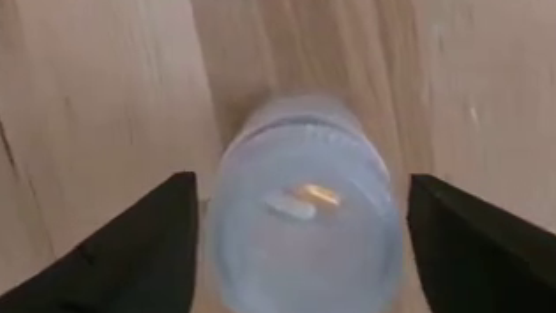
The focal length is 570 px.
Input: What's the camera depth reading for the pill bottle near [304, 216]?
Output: about 9.3cm
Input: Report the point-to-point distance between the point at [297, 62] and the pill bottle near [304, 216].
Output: about 6.1cm
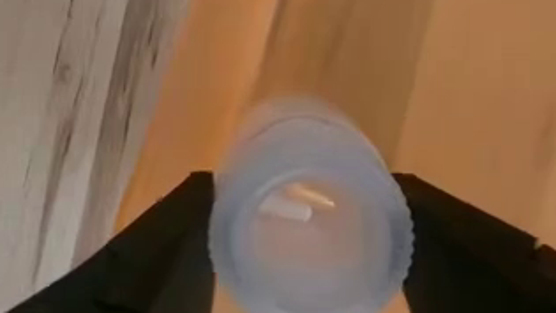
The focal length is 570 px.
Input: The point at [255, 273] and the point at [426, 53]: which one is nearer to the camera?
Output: the point at [255, 273]
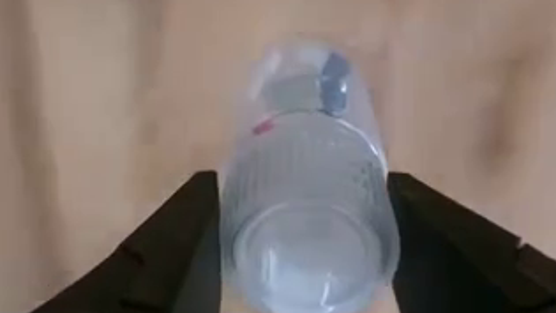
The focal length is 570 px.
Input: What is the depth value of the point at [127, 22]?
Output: about 19.8cm
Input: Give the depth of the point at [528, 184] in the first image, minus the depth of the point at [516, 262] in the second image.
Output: 7.6cm
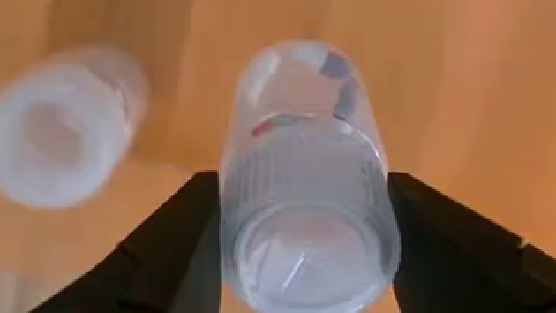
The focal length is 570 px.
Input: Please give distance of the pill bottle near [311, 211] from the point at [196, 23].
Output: about 10.7cm
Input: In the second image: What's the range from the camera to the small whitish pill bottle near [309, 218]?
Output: about 9.7cm
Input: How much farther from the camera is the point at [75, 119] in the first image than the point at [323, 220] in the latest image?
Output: 5.2cm
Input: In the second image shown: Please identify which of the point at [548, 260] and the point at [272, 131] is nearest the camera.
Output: the point at [548, 260]
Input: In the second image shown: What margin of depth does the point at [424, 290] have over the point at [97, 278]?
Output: about 2.6cm
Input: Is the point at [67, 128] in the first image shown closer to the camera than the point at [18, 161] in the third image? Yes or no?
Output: yes
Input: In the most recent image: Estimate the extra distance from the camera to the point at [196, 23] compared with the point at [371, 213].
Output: about 8.6cm
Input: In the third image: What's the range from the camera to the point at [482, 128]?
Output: about 20.0cm
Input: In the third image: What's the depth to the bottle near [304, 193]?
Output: about 9.5cm
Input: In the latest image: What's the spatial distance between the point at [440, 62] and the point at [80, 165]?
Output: about 12.5cm
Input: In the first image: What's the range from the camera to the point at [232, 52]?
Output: about 14.4cm
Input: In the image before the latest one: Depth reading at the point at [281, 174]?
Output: about 9.9cm
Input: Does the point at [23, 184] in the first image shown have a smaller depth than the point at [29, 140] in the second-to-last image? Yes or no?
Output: yes
